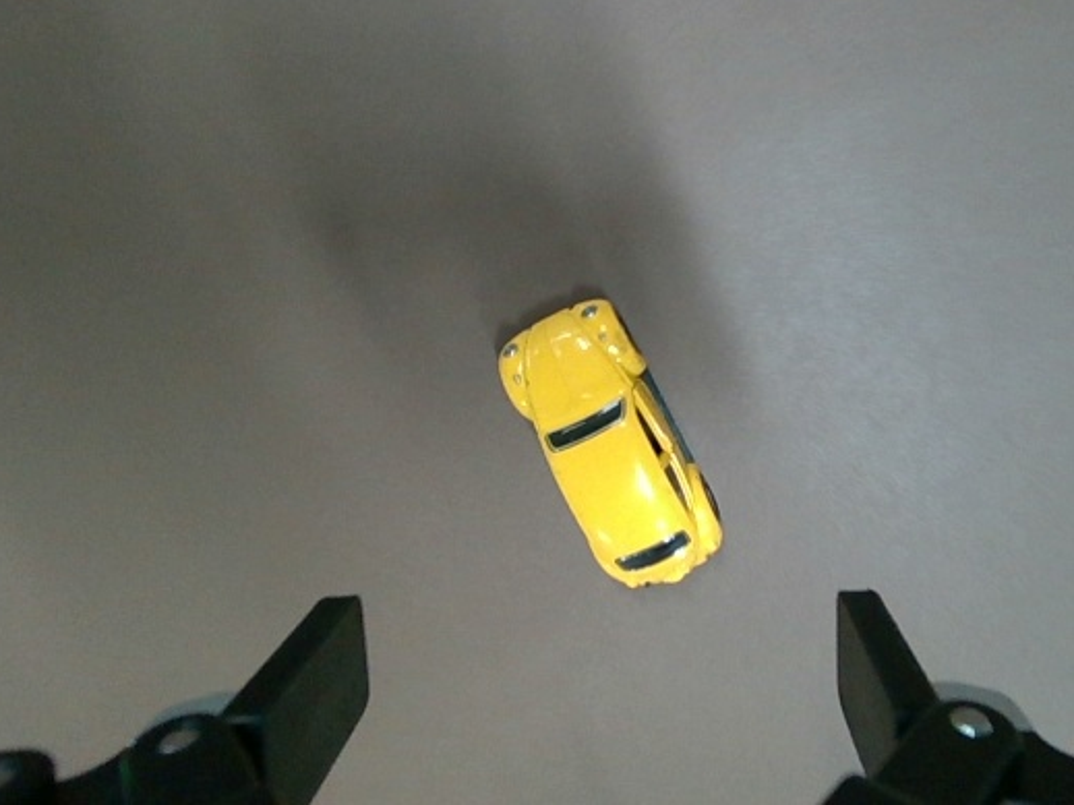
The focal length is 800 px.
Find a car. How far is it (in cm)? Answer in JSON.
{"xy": [611, 443], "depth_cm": 26.0}
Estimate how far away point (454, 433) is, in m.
0.301
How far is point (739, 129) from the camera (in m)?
0.282
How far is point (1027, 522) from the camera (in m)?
0.293
